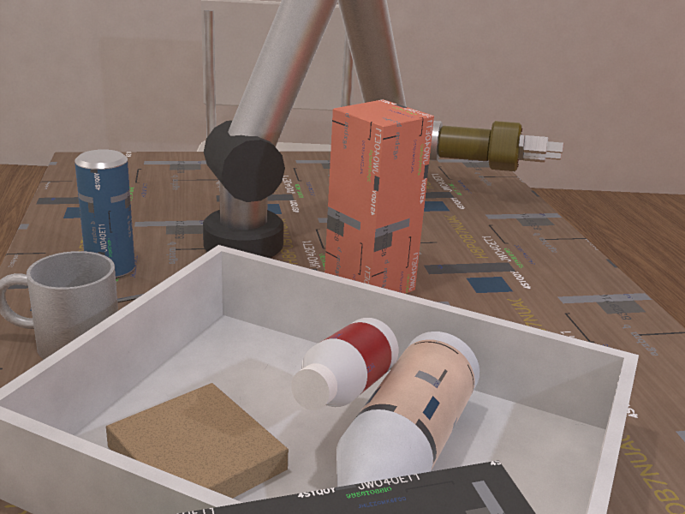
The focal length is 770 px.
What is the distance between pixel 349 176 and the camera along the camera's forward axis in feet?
2.564

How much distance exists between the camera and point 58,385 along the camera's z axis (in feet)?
1.882

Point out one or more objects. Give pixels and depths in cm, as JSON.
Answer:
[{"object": "box", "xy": [378, 193], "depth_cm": 75.6}, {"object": "bottle", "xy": [409, 412], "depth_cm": 54.6}, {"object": "mug", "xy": [63, 305], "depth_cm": 66.3}]

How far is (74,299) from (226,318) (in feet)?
0.533

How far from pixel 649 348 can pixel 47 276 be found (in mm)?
592

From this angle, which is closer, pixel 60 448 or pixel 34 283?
pixel 60 448

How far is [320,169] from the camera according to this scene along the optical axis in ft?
3.950

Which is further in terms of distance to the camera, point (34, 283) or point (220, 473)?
point (34, 283)

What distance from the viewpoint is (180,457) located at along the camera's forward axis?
555mm

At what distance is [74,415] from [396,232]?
14.36 inches

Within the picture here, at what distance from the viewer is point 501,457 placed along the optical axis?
606 millimetres

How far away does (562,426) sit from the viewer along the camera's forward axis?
647 mm

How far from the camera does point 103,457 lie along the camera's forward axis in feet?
1.565

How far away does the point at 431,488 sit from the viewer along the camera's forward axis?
28.1cm

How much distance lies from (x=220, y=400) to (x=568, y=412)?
295 millimetres

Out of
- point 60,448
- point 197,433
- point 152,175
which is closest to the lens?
point 60,448

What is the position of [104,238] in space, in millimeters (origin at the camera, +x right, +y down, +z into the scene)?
(-254, -20, 814)

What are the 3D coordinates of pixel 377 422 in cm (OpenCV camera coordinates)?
(2.4, 11.5, 53.2)
